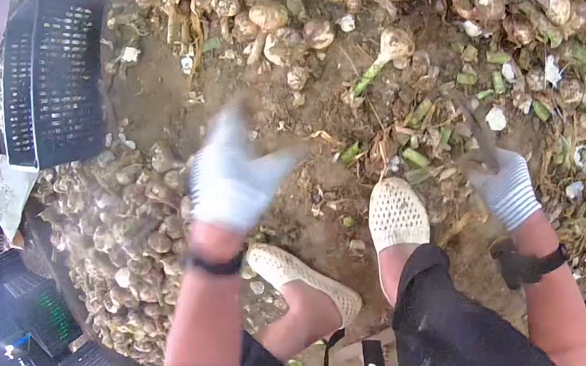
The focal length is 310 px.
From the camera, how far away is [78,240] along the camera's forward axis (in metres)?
0.630

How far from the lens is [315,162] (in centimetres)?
51.6

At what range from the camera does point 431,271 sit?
29.7 centimetres

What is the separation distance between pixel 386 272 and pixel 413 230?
79 millimetres

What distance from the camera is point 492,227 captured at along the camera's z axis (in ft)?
1.420

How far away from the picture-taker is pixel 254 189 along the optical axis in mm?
291

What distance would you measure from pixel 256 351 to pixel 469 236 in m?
0.393

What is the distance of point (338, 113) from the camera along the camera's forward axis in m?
0.475

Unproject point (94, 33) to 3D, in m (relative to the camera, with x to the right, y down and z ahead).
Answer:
(-0.549, -0.365, 0.621)

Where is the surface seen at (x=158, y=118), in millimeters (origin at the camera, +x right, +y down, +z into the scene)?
(-305, -132, 631)

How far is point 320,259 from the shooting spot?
0.566 meters

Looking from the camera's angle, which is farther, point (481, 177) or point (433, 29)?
point (433, 29)

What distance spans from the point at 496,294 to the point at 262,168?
495 millimetres

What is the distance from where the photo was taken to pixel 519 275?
0.300 meters

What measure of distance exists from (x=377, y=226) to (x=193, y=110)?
41.4 centimetres

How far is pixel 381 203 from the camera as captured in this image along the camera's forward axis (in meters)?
0.450

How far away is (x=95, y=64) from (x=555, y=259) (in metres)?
1.006

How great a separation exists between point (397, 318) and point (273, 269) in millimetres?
279

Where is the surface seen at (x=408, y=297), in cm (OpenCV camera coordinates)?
(12.3, 13.1, 30.7)
